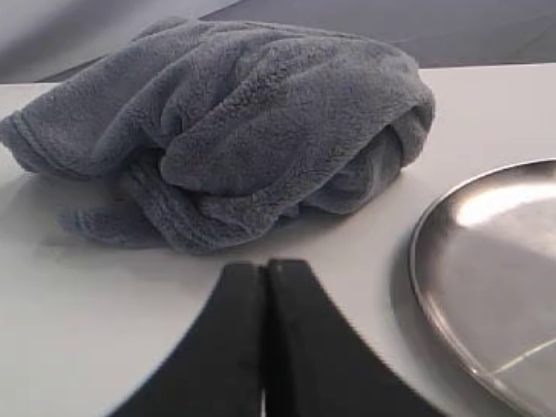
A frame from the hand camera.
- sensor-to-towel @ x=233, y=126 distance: 41.4 cm
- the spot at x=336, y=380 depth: 8.3 cm
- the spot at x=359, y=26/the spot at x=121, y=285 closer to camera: the spot at x=121, y=285
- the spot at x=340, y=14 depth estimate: 110.5 cm
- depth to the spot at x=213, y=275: 44.0 cm
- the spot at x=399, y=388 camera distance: 8.2 cm
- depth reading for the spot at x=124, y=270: 44.6 cm
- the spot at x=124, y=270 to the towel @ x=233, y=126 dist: 11.0 cm
